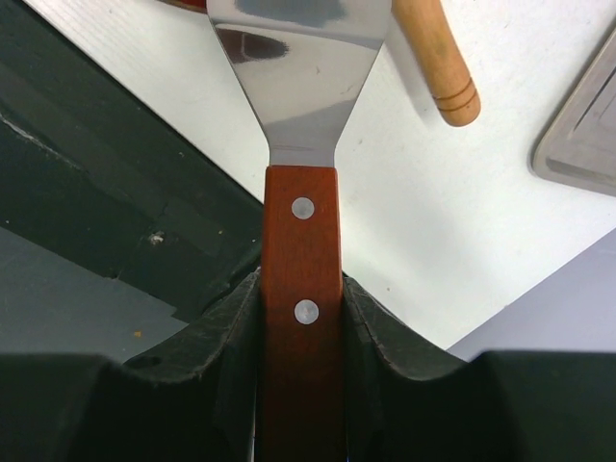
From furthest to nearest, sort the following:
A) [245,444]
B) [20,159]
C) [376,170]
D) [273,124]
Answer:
[376,170] > [20,159] > [273,124] > [245,444]

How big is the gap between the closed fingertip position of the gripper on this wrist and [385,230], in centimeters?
27.5

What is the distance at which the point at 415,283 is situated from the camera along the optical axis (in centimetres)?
47.9

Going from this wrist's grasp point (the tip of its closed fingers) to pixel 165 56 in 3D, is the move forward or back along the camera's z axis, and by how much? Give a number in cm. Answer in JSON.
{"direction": "forward", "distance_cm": 11.0}

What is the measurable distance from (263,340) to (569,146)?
43.1 cm

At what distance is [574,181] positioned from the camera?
44.6 cm

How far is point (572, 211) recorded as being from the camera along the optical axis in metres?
0.490

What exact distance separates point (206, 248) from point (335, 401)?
269 mm

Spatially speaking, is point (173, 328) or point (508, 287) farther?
point (508, 287)

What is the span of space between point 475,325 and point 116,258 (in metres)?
0.475

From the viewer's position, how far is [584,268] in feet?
1.874

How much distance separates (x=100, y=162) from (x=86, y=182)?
1.9 centimetres

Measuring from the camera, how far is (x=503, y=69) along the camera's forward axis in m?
0.343

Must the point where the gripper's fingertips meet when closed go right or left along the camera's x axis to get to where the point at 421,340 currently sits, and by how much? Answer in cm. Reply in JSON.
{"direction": "right", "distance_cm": 2.6}

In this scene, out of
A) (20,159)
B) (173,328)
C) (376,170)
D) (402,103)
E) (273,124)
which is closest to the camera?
(273,124)

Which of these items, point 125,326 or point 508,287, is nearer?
point 125,326

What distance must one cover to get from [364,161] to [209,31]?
0.522 feet

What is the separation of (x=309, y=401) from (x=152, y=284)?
0.944 ft

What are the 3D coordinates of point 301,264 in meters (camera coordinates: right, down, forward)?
(-0.002, 0.010, 0.121)

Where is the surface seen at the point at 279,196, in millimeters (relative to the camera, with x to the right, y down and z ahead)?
(-9, -10, 128)

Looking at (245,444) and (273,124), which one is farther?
(273,124)

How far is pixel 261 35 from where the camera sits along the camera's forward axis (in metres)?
0.127

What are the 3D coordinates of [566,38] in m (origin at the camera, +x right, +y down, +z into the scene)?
(0.216, -0.160, 0.344)

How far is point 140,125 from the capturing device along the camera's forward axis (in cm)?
28.0

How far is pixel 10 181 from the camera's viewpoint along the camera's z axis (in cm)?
27.3

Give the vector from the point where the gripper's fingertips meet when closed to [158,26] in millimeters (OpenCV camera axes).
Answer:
(-87, -141, 100)

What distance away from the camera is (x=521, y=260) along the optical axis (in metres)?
0.519
